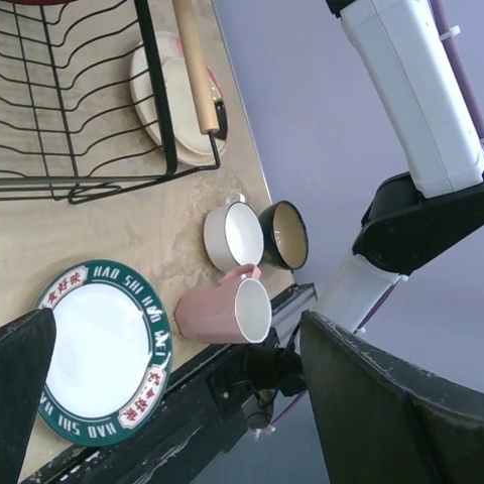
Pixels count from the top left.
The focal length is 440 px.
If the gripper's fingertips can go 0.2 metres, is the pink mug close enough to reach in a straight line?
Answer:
no
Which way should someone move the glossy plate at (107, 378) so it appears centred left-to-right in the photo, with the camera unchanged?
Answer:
right
